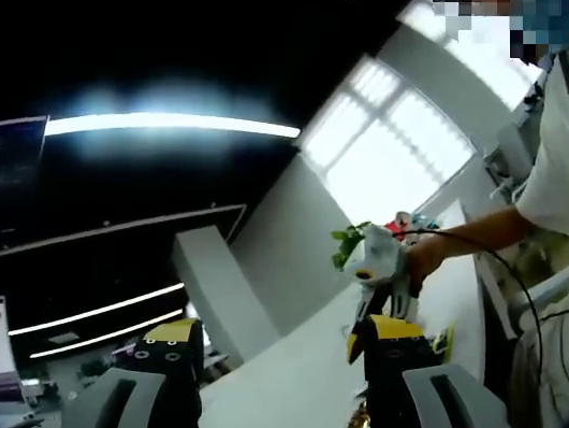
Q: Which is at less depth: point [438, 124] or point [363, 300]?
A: point [363, 300]
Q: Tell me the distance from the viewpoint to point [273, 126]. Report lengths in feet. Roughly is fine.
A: about 8 ft
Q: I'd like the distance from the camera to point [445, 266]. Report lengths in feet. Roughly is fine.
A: about 2 ft
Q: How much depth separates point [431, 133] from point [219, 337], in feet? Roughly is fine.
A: about 2 ft
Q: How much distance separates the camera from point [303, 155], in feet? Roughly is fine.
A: about 10 ft
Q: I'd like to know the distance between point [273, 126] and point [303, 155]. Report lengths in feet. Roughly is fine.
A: about 3 ft
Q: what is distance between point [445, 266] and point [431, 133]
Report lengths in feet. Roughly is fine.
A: about 7 ft
